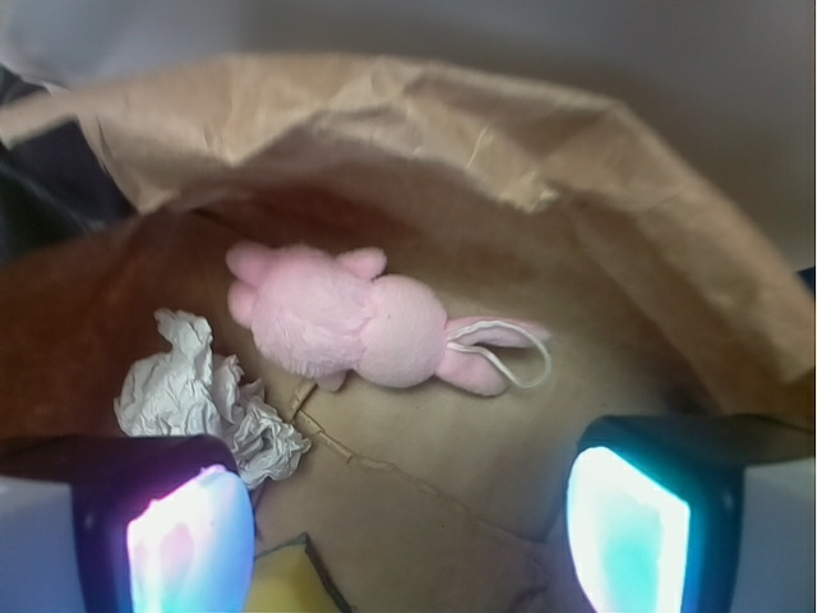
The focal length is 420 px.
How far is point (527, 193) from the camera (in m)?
0.097
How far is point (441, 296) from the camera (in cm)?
16.0
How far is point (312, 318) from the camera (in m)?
0.136
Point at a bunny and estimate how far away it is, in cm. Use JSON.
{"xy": [324, 316], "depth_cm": 13.7}
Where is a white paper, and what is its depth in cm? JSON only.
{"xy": [180, 392], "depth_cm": 13.6}
